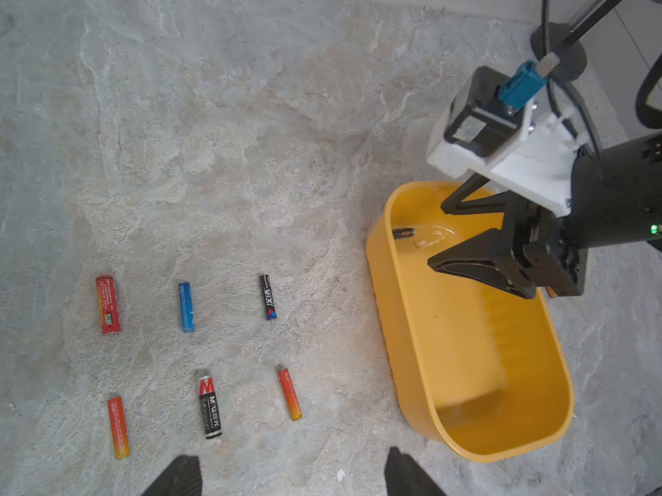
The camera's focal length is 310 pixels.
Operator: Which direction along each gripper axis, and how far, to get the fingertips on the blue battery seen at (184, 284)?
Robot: Left by 10.2 centimetres, then down by 3.6 centimetres, then forward by 18.5 centimetres.
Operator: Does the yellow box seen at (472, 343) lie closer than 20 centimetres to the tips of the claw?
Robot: No.
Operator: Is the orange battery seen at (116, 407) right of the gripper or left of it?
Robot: Left.
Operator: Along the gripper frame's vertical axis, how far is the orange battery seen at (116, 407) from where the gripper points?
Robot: Down by 9.8 centimetres.
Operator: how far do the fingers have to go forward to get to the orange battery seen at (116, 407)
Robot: 11.2 centimetres.
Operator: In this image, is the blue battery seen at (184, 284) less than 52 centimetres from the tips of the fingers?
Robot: Yes.
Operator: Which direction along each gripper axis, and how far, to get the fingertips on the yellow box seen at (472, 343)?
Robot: Right by 19.7 centimetres, then down by 12.4 centimetres, then forward by 22.1 centimetres.
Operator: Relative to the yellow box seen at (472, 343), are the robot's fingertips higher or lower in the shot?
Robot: Lower.
